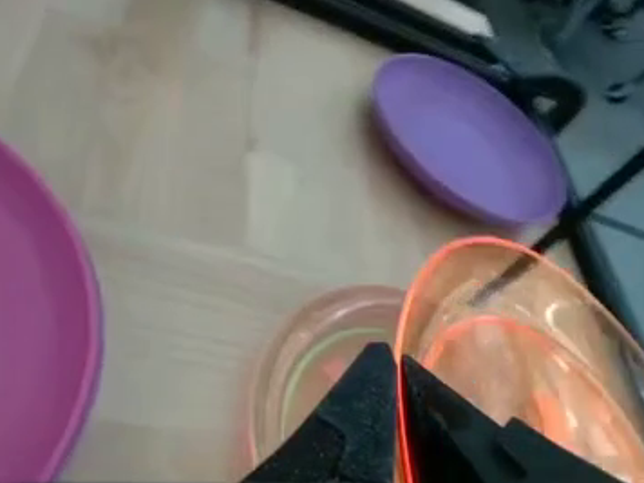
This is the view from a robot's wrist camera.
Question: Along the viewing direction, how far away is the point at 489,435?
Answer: ~2.7 inches

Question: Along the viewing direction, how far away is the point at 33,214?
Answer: ~8.3 inches

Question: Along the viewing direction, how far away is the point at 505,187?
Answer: ~19.3 inches

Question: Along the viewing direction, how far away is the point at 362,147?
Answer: ~17.5 inches

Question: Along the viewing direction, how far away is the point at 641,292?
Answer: ~84.1 inches

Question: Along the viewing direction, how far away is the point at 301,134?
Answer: ~16.5 inches

